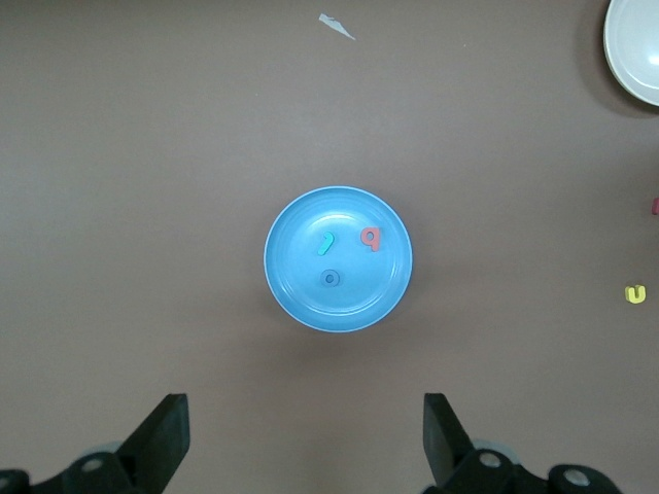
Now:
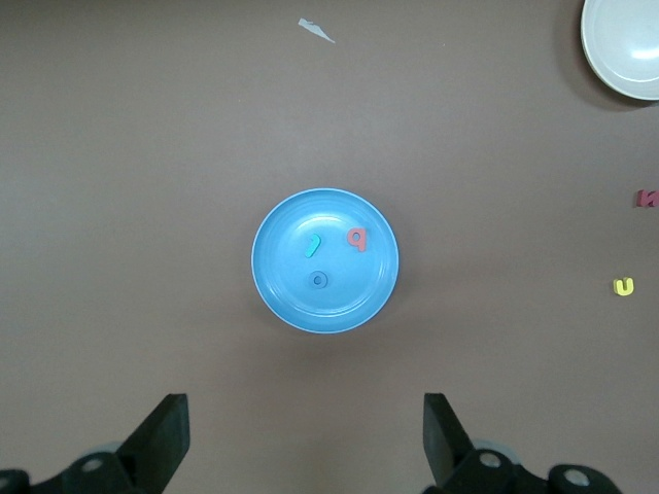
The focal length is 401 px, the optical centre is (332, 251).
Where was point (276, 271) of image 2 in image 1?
[288, 268]
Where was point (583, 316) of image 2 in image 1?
[594, 322]
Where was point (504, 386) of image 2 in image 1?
[512, 390]
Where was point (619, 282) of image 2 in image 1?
[631, 290]
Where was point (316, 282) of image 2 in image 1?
[328, 280]
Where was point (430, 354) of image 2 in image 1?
[440, 356]
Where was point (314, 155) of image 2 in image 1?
[330, 153]
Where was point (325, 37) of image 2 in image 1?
[346, 34]
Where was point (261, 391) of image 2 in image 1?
[268, 389]
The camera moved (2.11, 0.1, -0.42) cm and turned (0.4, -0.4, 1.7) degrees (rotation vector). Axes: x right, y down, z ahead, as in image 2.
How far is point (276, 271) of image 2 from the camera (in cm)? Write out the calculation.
Same point in image 1: (288, 268)
Lens distortion: small
Corrected for the turn = (288, 268) rotated by (-0.4, 0.4, -1.7) degrees = (291, 272)
Shift in x = 291 - 276 = 15 px
Pixels from centre = 291 - 332 = -41 px
Depth = (focal length × move right - pixels from centre × move ahead) / shift = (401 × 2.11 - (-41) × (-0.42)) / 15 = (846.11 - 17.22) / 15 = 828.89 / 15 = 55.3 cm
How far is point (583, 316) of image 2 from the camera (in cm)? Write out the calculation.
Same point in image 1: (594, 322)
Lens distortion: small
Corrected for the turn = (594, 322) rotated by (-0.4, 0.4, -1.7) degrees = (600, 317)
Shift in x = 600 - 583 = 17 px
Pixels from centre = 600 - 332 = 268 px
Depth = (focal length × move right - pixels from centre × move ahead) / shift = (401 × 2.11 - 268 × (-0.42)) / 17 = (846.11 - (-112.56)) / 17 = 958.67 / 17 = 56.4 cm
